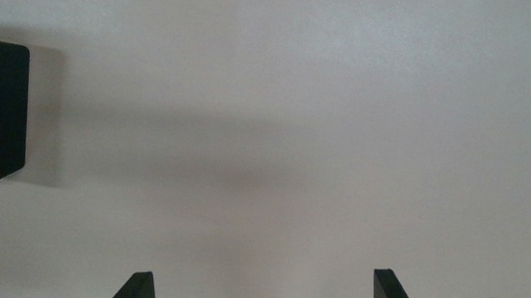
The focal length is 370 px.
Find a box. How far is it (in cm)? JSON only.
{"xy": [1, 111], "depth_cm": 58.8}
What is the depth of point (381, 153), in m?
0.65
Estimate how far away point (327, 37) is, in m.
0.62
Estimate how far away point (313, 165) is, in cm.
66.1
